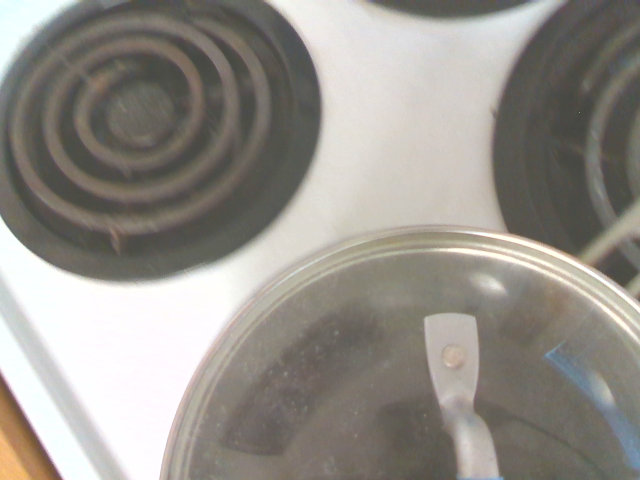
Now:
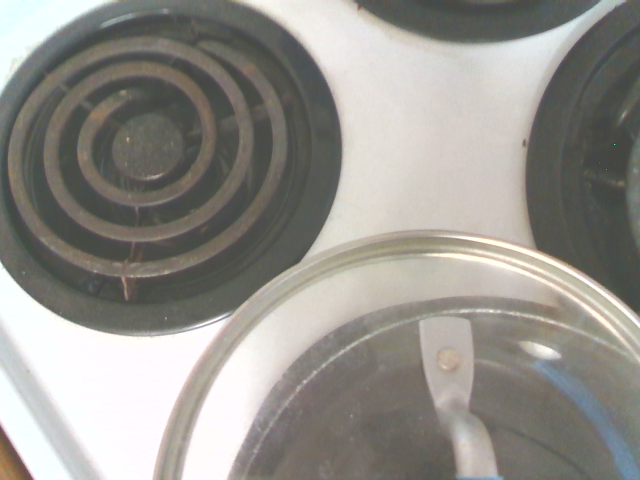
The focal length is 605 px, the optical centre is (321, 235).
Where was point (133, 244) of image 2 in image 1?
[124, 202]
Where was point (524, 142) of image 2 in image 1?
[493, 111]
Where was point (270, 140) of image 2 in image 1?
[255, 108]
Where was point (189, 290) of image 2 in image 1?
[175, 245]
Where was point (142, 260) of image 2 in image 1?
[132, 216]
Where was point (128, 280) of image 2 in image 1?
[119, 236]
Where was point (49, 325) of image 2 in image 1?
[45, 277]
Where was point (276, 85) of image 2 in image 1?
[262, 59]
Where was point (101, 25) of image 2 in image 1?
[103, 5]
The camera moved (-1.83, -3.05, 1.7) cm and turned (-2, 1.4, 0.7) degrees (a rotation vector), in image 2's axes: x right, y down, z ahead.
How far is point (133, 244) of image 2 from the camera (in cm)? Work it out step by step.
Match in image 1: (124, 202)
Lens distortion: small
With the camera's turn undone = (124, 202) rotated by (2, -1.4, -0.7) degrees = (106, 183)
Shift in y = 183 - 244 = -61 px
Pixels from centre = 183 - 235 = -52 px
Depth = (focal length * move down - pixels from centre * move ahead) / shift = (605 * (-3.05) - (-52) * 1.7) / (-61) = (-1845.25 - (-88.4)) / (-61) = -1756.85 / (-61) = 28.8 cm
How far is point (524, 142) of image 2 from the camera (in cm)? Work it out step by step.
Match in image 1: (493, 111)
Lens distortion: small
With the camera's turn undone = (493, 111) rotated by (2, -1.4, -0.7) degrees = (477, 88)
Shift in y = 88 - 142 = -54 px
Pixels from centre = 88 - 235 = -147 px
Depth = (focal length * move down - pixels from centre * move ahead) / shift = (605 * (-3.05) - (-147) * 1.7) / (-54) = (-1845.25 - (-249.9)) / (-54) = -1595.35 / (-54) = 29.5 cm
